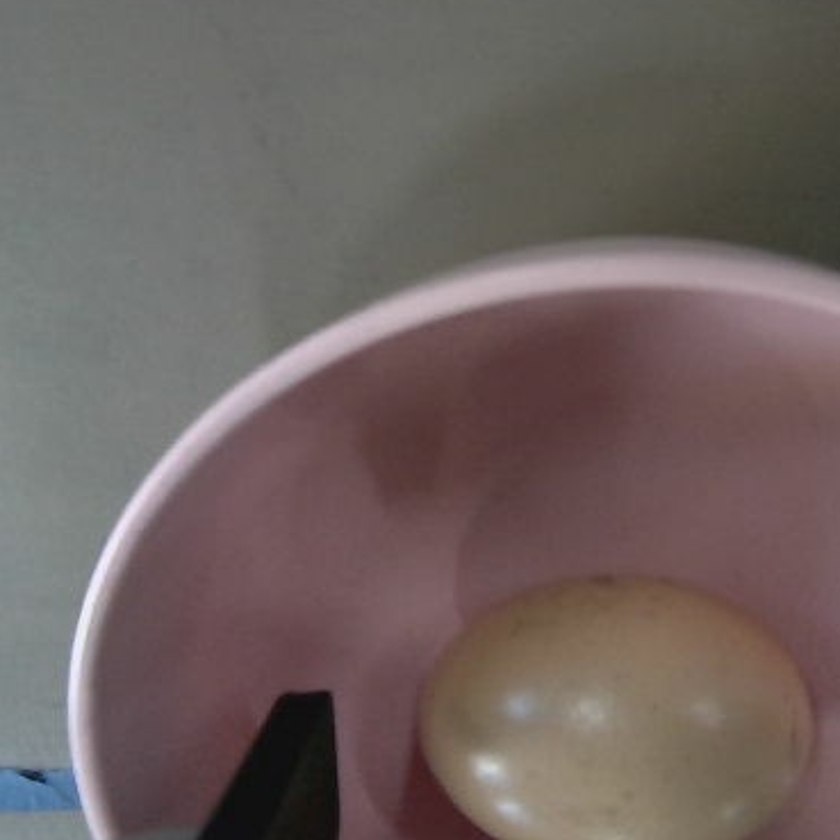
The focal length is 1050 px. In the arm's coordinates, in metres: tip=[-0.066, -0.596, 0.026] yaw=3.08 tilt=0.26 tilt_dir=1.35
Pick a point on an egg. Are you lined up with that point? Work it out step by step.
Egg: at (618, 713)
Where the gripper would land: (649, 713)
Offset right in the picture ≈ -0.005 m
Offset up in the picture ≈ 0.008 m
Picture right, in the arm's axes = (cos(yaw), sin(yaw)) = (cos(3.08), sin(3.08)) = (-0.998, 0.062)
Picture up, in the arm's axes = (-sin(yaw), cos(yaw)) = (-0.062, -0.998)
Move = offset right × picture right + offset up × picture up = -0.005 × (-0.998, 0.062) + 0.008 × (-0.062, -0.998) = (0.004, -0.008) m
Target = tip + move = (-0.066, -0.596) + (0.004, -0.008) = (-0.062, -0.604) m
Distance to move = √(0.004² + (-0.008)²) = 0.009 m
Lined up (within 0.02 m)? 0.009 < 0.02, so yes
